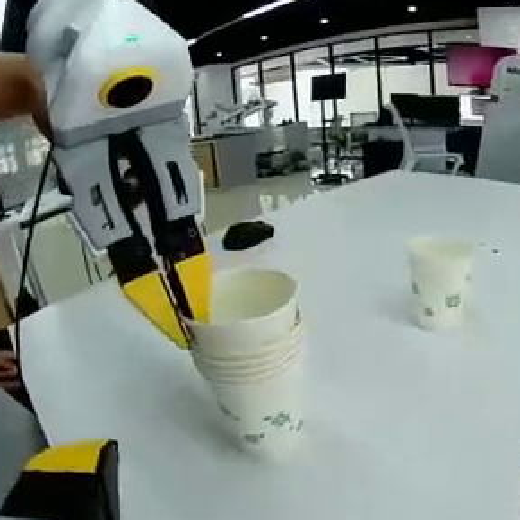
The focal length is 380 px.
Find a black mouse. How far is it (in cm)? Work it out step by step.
Pixel: (242, 235)
Edges: (222, 242), (271, 226)
Size in pixels = √((271 - 222)² + (242 - 226)²) = 52 px
True size ≈ 9.4 cm
Depth = focal length · true size / size in pixels = 380 · 9.4 / 52 = 68.7 cm
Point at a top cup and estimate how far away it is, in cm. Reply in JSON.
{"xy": [248, 330], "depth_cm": 19.1}
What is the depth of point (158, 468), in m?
0.234
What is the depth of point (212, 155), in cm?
483.5
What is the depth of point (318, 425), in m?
0.273
